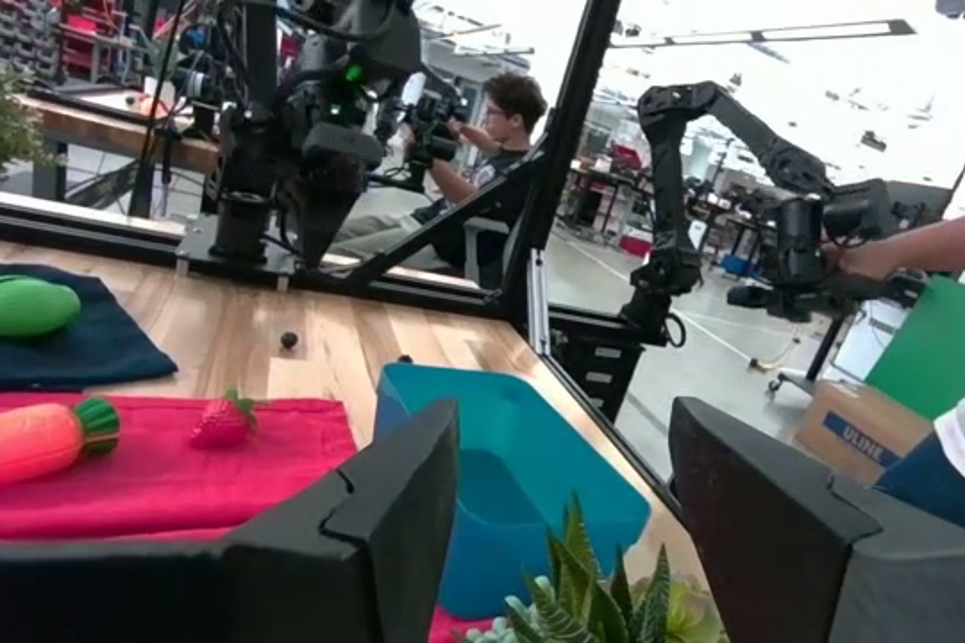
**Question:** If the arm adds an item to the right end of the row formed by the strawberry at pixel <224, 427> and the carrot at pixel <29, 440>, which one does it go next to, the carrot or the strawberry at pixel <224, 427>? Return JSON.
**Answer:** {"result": "the strawberry"}

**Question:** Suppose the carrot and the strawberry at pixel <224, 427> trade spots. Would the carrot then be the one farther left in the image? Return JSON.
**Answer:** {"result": "no"}

